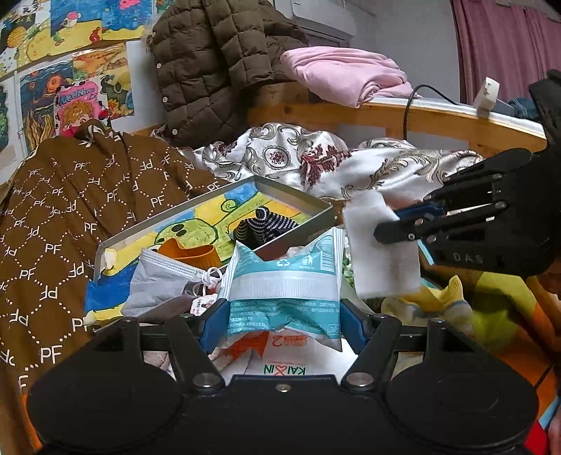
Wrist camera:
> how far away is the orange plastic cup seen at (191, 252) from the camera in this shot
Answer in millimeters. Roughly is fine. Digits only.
333
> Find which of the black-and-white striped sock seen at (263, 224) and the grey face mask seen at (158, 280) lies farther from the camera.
black-and-white striped sock
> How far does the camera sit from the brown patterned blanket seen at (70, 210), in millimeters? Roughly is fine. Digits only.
418
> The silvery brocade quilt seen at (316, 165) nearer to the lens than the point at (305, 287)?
No.
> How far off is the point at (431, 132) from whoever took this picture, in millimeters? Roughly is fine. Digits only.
437
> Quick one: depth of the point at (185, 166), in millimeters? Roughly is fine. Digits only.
588
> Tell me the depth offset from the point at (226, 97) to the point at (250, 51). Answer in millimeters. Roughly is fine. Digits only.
-127
